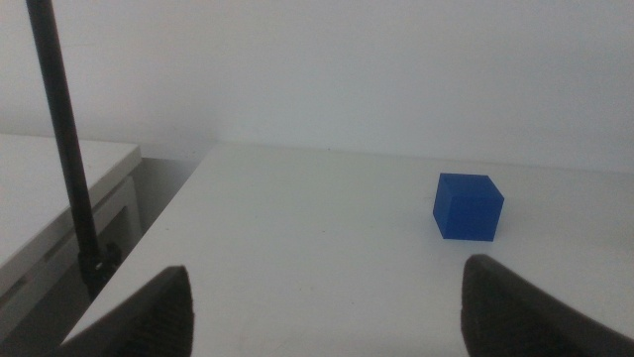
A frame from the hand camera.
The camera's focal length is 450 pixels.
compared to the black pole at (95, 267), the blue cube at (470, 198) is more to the right in this shot.
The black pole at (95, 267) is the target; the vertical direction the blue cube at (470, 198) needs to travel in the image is down.
